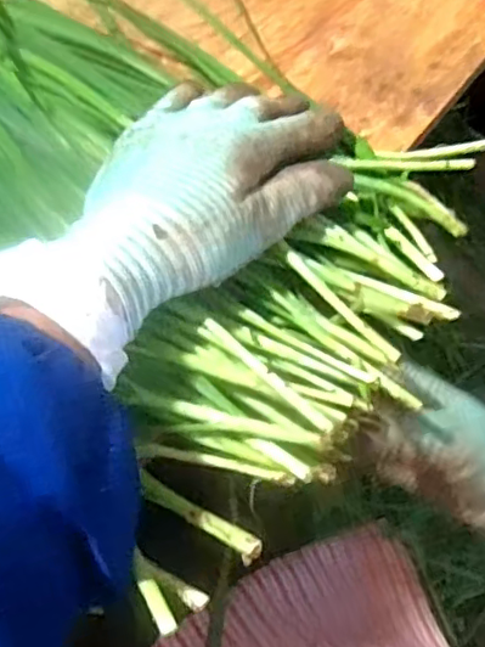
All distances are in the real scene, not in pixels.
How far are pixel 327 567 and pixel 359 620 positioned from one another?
0.036 m

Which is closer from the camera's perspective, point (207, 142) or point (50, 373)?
point (50, 373)

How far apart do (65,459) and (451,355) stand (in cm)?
83.2

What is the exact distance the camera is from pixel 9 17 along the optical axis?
0.419m

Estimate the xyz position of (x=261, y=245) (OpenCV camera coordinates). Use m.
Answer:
(0.009, -0.036, 0.309)

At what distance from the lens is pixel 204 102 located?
34.7cm

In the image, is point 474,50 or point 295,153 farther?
point 474,50

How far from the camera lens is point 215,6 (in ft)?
1.483

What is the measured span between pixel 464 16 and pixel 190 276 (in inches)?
11.51

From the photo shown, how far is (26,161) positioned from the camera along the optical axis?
355mm

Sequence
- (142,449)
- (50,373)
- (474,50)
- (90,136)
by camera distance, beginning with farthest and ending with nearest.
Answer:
(474,50), (90,136), (142,449), (50,373)

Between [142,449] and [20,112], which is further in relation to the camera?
[20,112]

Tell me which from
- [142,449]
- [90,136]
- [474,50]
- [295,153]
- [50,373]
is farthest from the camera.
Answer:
[474,50]

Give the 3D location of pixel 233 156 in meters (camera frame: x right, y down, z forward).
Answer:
(-0.003, -0.074, 0.302)

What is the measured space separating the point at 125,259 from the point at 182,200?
36 millimetres

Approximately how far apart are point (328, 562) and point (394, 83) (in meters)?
0.304

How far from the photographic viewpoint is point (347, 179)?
1.058ft

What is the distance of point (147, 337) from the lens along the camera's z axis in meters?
0.305

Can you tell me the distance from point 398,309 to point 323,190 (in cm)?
6.6

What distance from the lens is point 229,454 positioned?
11.49 inches

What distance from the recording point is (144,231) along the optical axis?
0.927 ft

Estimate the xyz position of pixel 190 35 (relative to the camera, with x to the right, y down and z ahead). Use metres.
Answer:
(-0.034, -0.187, 0.442)

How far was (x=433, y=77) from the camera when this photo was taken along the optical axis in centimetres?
41.3
